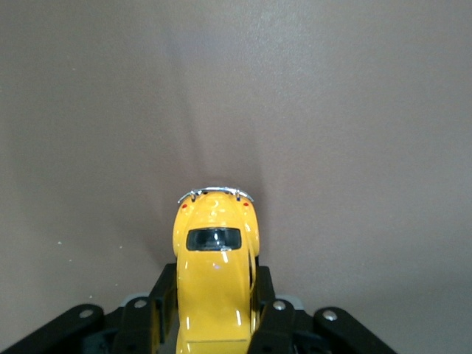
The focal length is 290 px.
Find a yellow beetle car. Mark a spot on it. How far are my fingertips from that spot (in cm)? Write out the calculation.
Where the fingertips would meet: at (219, 282), depth ≈ 16.4 cm
Yellow beetle car: at (215, 235), depth ≈ 13.9 cm
Ahead = object depth - fingertip depth = 13.9 - 16.4 = -2.5 cm
Right of the fingertips ≈ 0.0 cm
Down from the fingertips ≈ -3.2 cm
Distance = √(ahead² + right² + down²) = √((-2.5)² + 0.0² + (-3.2)²) = 4.1 cm
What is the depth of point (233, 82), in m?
0.162
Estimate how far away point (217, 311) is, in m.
0.134
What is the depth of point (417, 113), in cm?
16.5
